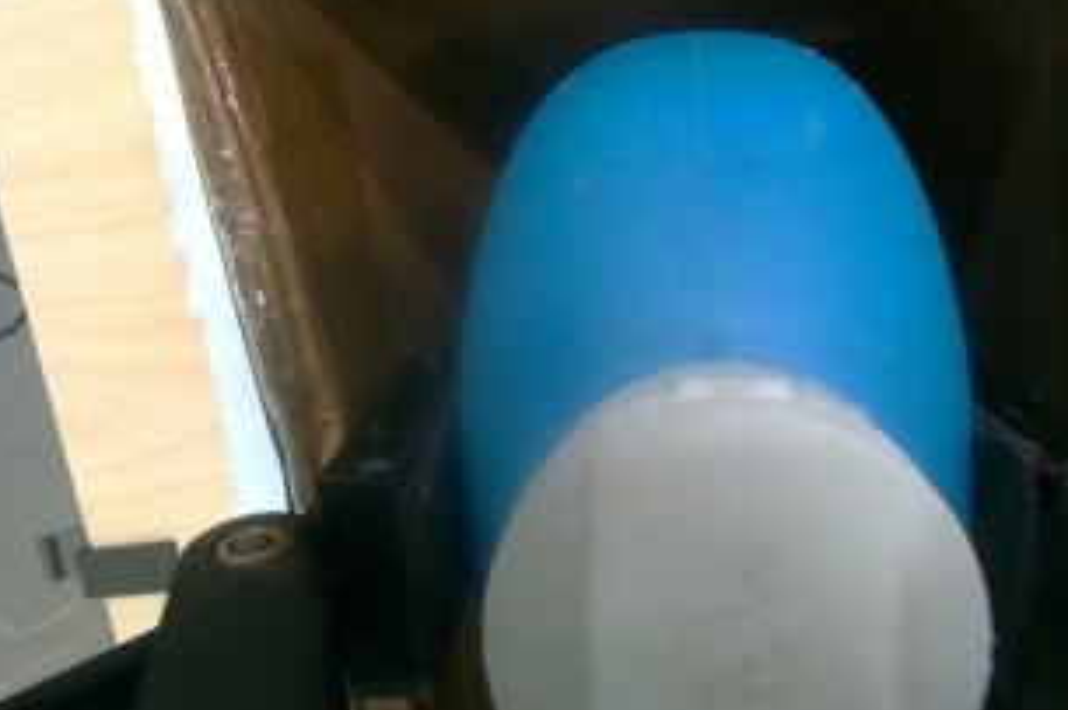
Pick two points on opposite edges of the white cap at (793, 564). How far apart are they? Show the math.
Real size ≈ 3.6 cm
Edges: (495, 564), (975, 564)
Size in pixels = 975 − 495 = 480 px
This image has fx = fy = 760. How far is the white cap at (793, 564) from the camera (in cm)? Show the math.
Distance from the camera = focal length × real size ÷ size in pixels = 760 × 3.6 ÷ 480 = 5.7 cm
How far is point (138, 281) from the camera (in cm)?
27.9
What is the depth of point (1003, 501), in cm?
7.5
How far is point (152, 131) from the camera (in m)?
0.263
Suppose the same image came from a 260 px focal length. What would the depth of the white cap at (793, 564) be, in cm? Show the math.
Distance from the camera = focal length × real size ÷ size in pixels = 260 × 3.6 ÷ 480 = 1.9 cm
